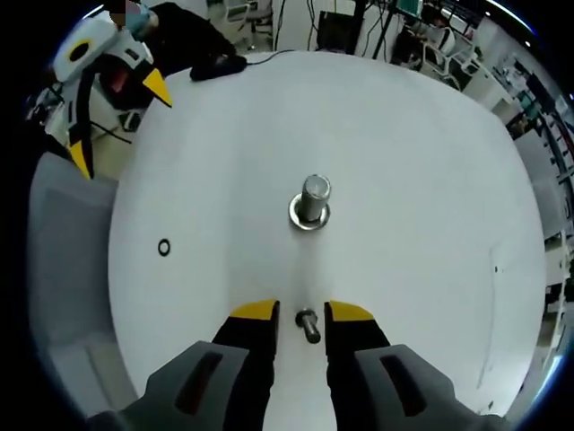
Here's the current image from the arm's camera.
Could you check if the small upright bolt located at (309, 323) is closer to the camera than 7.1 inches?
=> yes
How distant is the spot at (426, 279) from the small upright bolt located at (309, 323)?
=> approx. 5.6 inches
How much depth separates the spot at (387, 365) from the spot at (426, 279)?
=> approx. 4.8 inches
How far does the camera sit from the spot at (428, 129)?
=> approx. 9.1 inches
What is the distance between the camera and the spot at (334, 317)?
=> approx. 3.3 inches
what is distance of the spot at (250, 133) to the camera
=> approx. 8.3 inches
